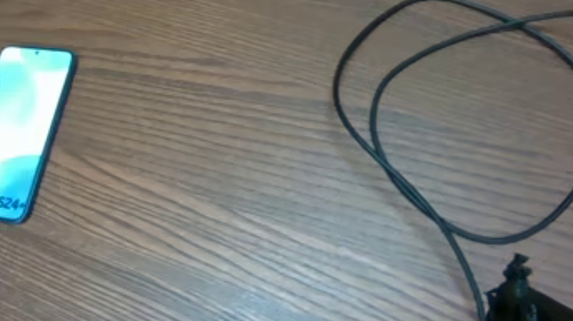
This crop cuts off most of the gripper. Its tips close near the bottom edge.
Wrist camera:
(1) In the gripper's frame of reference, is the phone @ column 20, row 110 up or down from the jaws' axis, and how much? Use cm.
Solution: Down by 12.6 centimeters
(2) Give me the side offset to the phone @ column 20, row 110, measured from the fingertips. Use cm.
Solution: Left by 18.4 centimeters
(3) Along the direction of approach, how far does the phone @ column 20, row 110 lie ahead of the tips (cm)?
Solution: About 35.7 centimeters
